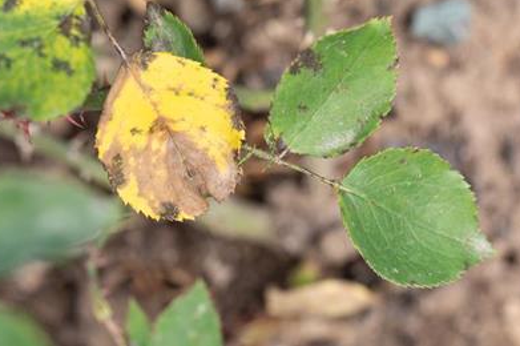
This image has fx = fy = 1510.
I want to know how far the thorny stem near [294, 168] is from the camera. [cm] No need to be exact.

35 centimeters

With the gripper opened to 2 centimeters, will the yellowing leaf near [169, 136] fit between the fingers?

No

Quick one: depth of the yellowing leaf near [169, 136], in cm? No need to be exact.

35 centimeters

